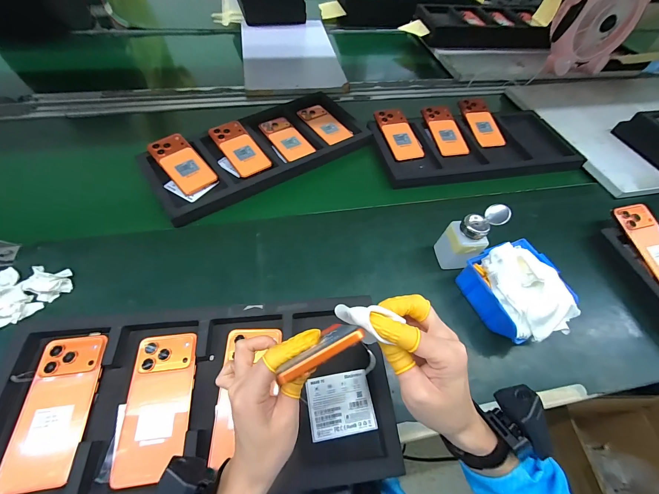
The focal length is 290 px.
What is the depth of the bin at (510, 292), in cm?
44.7
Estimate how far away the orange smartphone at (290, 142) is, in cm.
68.3
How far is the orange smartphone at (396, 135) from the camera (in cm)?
69.3
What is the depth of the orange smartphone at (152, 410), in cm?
36.4
